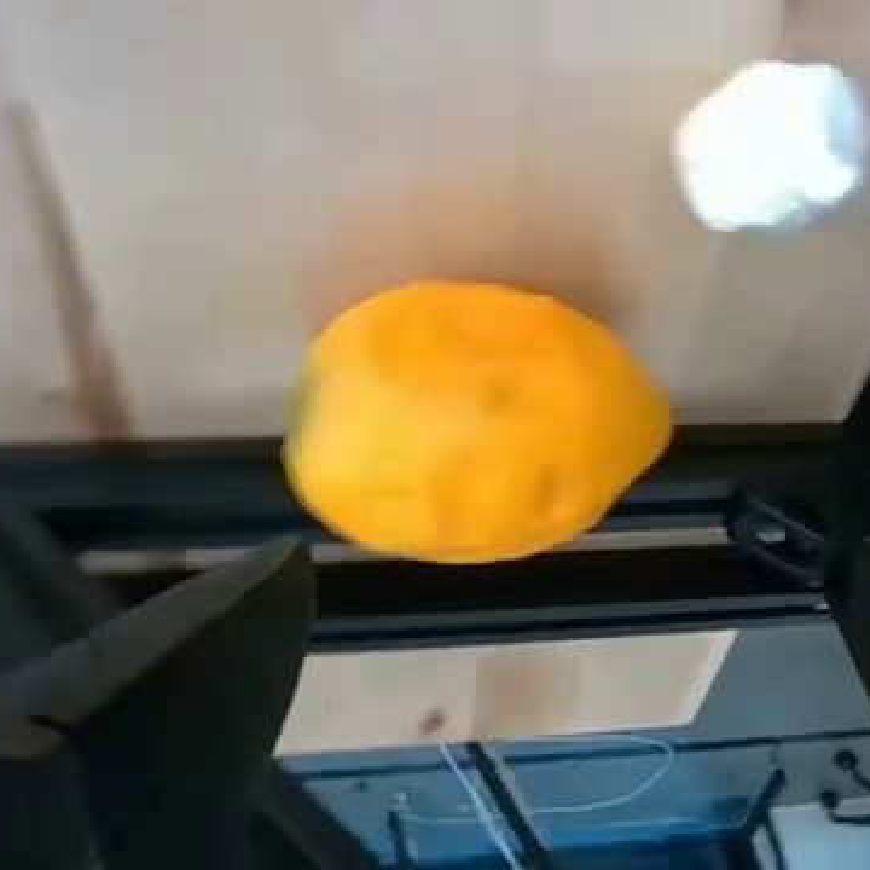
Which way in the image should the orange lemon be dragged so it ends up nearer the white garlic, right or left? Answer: Right.
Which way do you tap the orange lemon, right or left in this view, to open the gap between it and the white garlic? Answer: Left.
